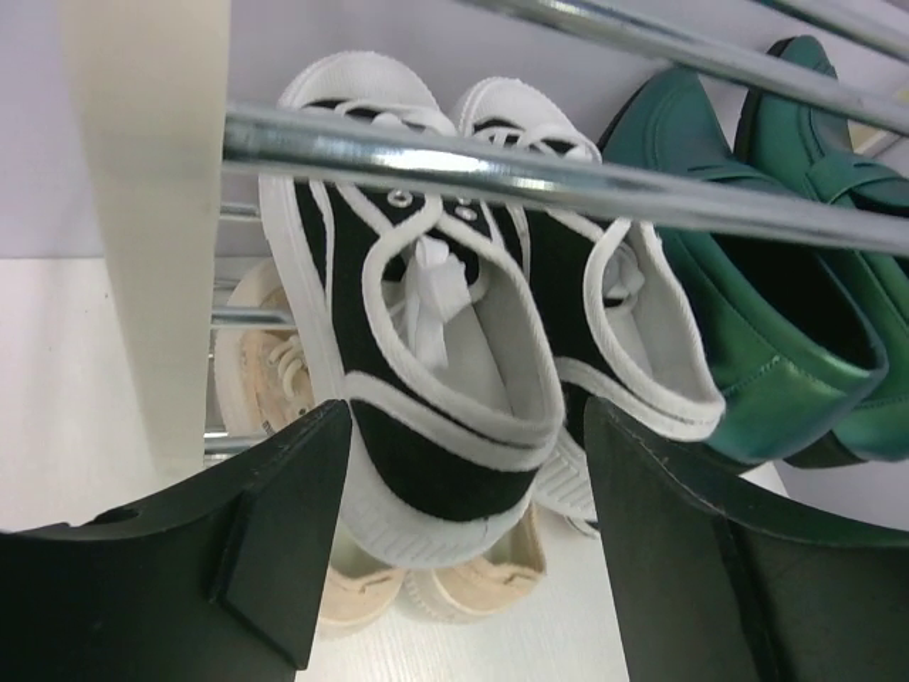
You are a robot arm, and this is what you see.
Would a small pan to the left move the green dress shoe at (797,355) closer to the edge of the picture?
yes
In the camera's image, would moving the chrome bar at (622,29) straight to the right head it toward the black-and-white sneaker at (423,333)?
no
Cutting the photo along a vertical line between the black-and-white sneaker at (423,333) and the green dress shoe at (797,355), which half, left or right, would the green dress shoe at (797,355) end up in?
right
For someone facing the lens head-on, which arm, right or left, could reach the chrome bar at (622,29) without crossing their body?
left
If the photo were read like a map with north at the top, which of the chrome bar at (622,29) or the black-and-white sneaker at (423,333) would be further north?
the chrome bar
Rotating the picture 90 degrees counterclockwise, which would sit farther left, the chrome bar at (622,29) or the black-and-white sneaker at (423,333)?
the chrome bar
